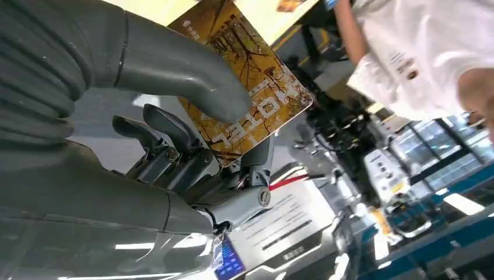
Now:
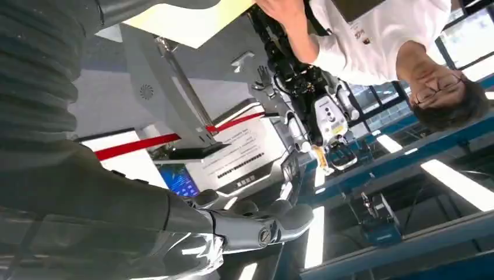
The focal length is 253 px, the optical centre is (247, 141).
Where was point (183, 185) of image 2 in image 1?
[226, 258]
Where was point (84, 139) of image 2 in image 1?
hidden
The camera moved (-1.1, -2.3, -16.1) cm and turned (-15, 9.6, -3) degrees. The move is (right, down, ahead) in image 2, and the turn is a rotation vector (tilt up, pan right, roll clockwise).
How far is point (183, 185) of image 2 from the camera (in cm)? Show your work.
Same point in image 1: (226, 258)
Lens distortion: small
Corrected for the turn = (226, 258) rotated by (15, -9.6, 3) degrees = (181, 185)
Disparity in x = 181 − 183 = -2 px, too small to triangulate
Depth ≈ 887.5 cm
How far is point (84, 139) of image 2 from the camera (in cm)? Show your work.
Same point in image 1: hidden, so can't triangulate
Depth ≈ 328.2 cm
